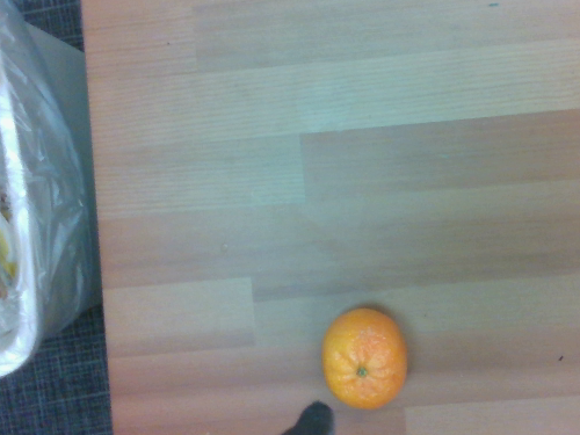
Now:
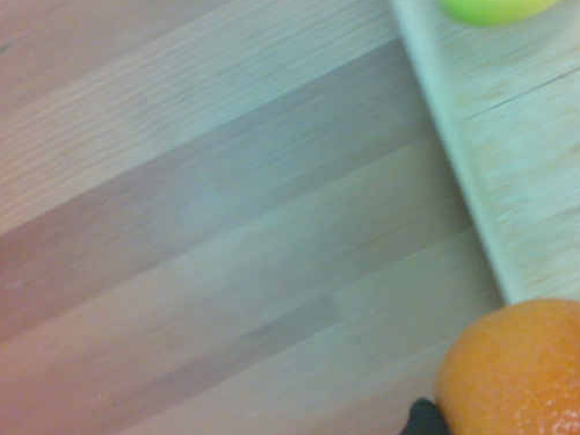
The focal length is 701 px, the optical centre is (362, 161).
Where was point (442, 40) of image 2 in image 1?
out of view
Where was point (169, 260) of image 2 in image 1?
[558, 183]
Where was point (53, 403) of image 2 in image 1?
[437, 251]
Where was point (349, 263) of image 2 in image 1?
out of view
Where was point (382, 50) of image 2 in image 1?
out of view
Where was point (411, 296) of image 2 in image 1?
out of view
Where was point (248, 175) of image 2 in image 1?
out of view
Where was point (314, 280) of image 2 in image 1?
out of view
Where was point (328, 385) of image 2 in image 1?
out of view
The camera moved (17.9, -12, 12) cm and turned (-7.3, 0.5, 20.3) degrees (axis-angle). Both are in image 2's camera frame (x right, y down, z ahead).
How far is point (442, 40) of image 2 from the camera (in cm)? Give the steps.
In image 1: out of view, so can't triangulate
Estimated depth ≈ 26.7 cm
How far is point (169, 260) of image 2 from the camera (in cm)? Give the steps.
In image 1: (558, 183)
Lens distortion: small
Without the rotation = (558, 183) rotated by (7.3, -0.5, -20.3) degrees = (533, 26)
Parallax in x = 533 - 169 = 364 px
Pixels from centre = 533 - 362 = 171 px
Depth = (focal length · move right - pixels from centre · move ahead) / parallax = (701 · 17.9 - 171 · 12) / 364 = (12547.9 - 2052) / 364 = 10495.9 / 364 = 28.8 cm
